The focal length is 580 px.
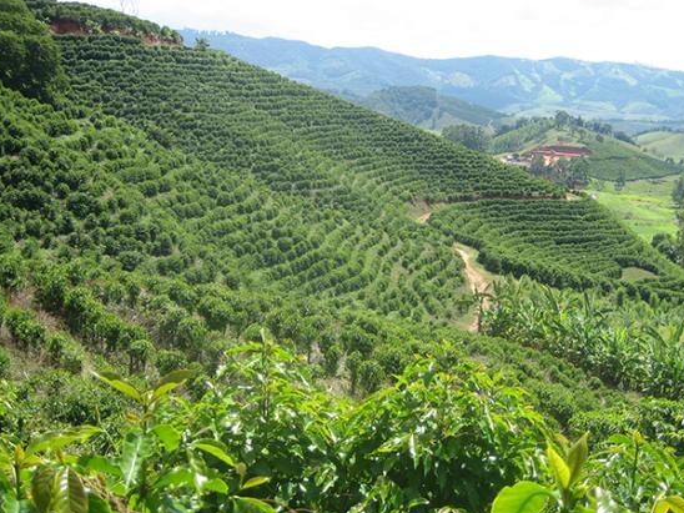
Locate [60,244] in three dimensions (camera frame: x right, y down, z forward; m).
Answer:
(-14.54, -0.64, 30.62)

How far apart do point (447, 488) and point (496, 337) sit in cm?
3434

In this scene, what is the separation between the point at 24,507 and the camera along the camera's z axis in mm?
1891

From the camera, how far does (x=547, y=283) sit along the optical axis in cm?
5410

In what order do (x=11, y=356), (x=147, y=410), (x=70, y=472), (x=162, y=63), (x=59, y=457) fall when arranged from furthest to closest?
(x=162, y=63) > (x=11, y=356) > (x=147, y=410) > (x=59, y=457) > (x=70, y=472)

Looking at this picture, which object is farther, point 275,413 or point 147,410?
point 275,413

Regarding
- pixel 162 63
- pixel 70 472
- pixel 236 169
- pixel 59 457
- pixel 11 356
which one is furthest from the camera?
pixel 162 63

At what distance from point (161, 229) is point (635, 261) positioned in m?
54.0

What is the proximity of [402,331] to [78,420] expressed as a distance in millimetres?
18264

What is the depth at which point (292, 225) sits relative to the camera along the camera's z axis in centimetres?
4584

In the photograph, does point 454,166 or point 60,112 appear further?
point 454,166

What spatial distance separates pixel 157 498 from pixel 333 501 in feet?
5.27

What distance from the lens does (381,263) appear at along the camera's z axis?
1857 inches

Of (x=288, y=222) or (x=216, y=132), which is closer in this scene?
(x=288, y=222)

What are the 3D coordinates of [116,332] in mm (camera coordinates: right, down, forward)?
(-7150, 2422, 18722)

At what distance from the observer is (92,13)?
68198 mm

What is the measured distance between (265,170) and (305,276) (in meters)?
18.0

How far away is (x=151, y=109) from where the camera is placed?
188 feet

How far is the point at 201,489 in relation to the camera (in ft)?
8.16

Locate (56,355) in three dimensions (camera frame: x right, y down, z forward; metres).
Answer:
(-7.80, 2.70, 16.17)

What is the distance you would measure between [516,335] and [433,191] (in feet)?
110

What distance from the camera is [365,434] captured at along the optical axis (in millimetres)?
4033

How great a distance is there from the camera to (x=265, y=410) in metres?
3.78
